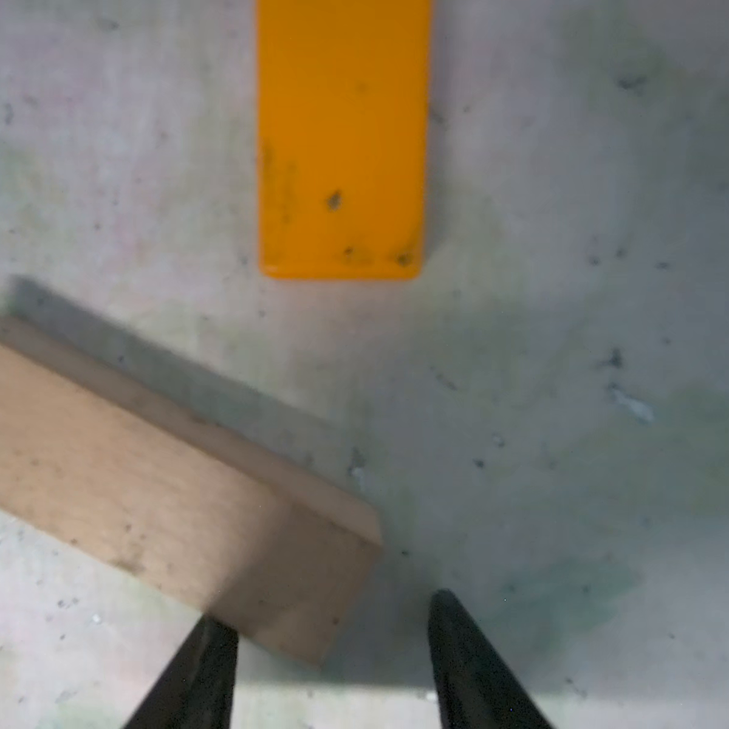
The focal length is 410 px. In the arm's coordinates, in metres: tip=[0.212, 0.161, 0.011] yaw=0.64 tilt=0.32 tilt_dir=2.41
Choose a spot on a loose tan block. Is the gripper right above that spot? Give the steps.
Loose tan block: pixel (138, 466)
Spot straight below the gripper: (324, 611)
Offset right in the image ~ -0.035 m
Offset up in the image ~ 0.037 m
Image right, in the arm's axes = (cos(yaw), sin(yaw)) = (cos(0.64), sin(0.64)) = (0.802, 0.597)
Image up, in the arm's axes = (-sin(yaw), cos(yaw)) = (-0.597, 0.802)
Move = offset right * image right + offset up * image up = -0.035 * (0.802, 0.597) + 0.037 * (-0.597, 0.802) = (-0.050, 0.009) m
New position = tip + move = (0.212, 0.161) + (-0.050, 0.009) = (0.162, 0.170) m
Length of the move = sqrt((-0.050)**2 + 0.009**2) = 0.051 m
Lined up (within 0.02 m)? 0.051 >= 0.02, so no
